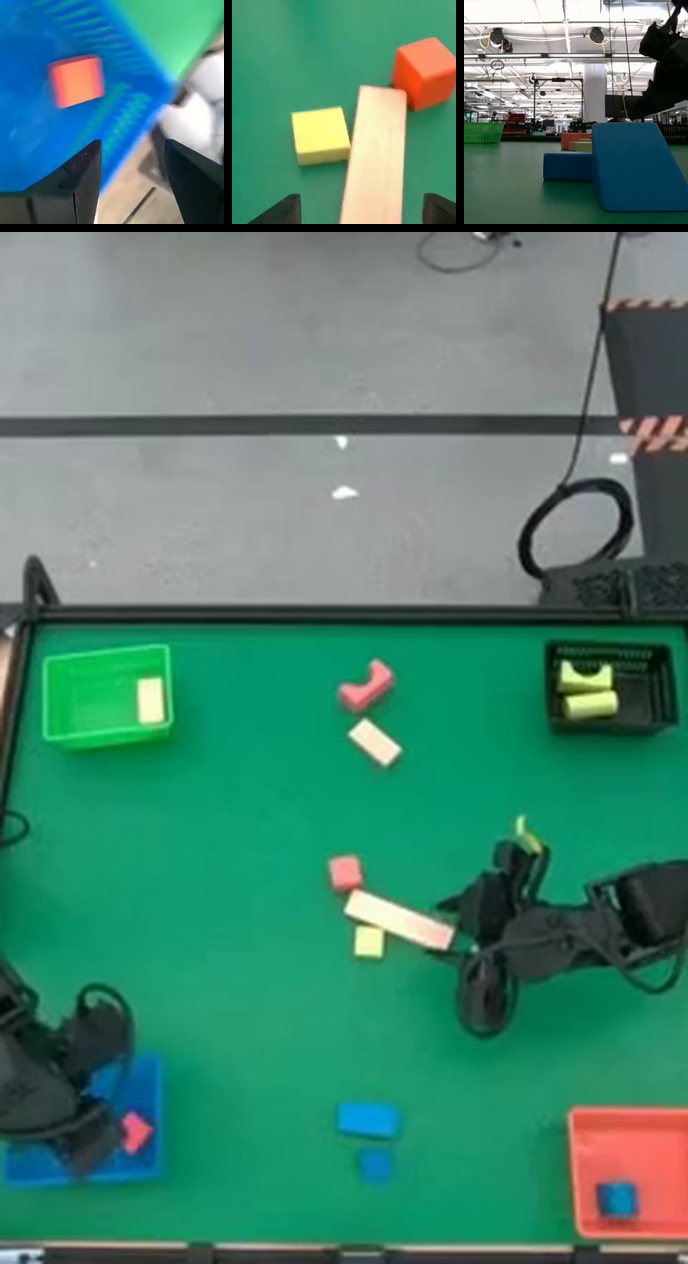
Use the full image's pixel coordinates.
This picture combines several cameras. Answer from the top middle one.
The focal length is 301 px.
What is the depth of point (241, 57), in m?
0.225
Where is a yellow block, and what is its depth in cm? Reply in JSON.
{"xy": [320, 133], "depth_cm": 16.9}
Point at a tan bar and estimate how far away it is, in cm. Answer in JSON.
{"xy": [372, 190], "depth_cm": 15.5}
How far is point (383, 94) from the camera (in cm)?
18.2
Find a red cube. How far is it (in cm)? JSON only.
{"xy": [426, 72], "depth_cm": 17.1}
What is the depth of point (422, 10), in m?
0.253
